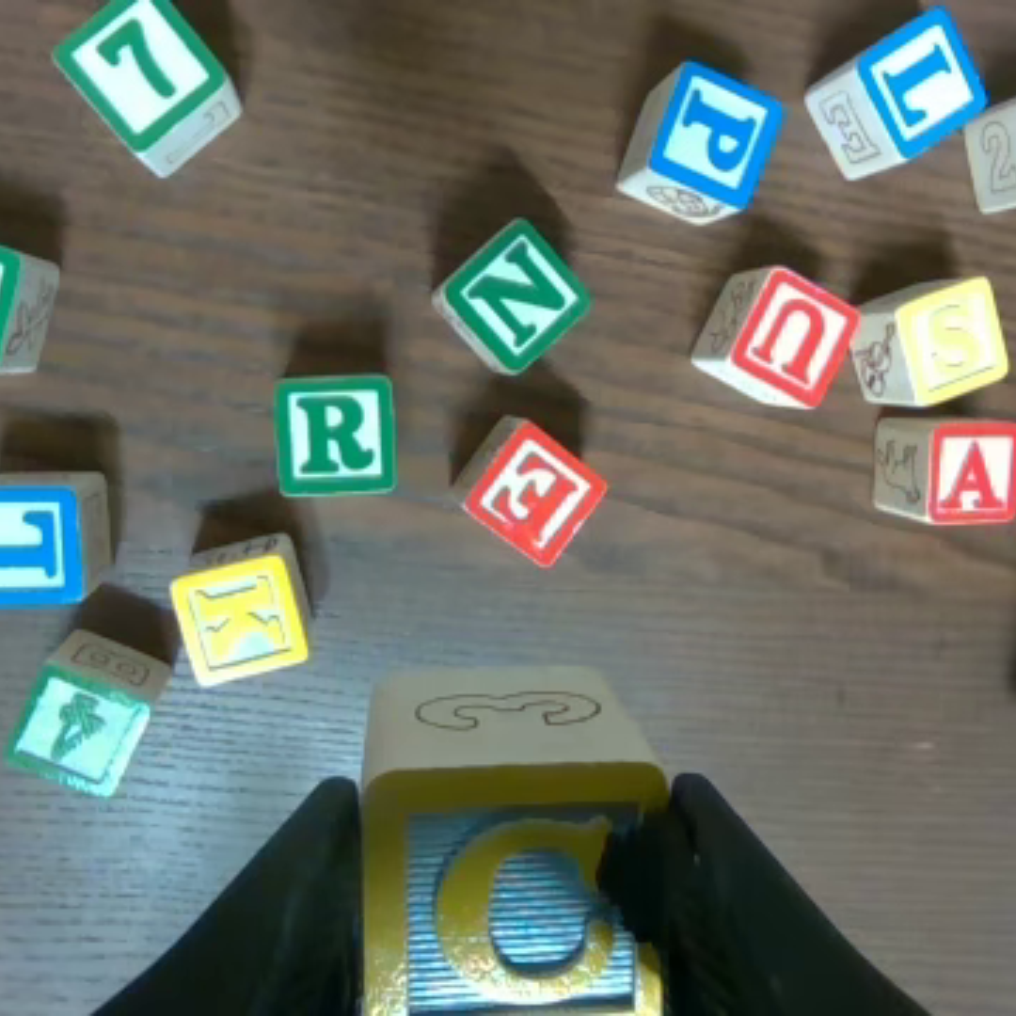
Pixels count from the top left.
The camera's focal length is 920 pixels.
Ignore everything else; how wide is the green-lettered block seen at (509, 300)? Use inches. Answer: 1.3in
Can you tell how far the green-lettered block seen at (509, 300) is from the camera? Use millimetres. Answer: 237mm
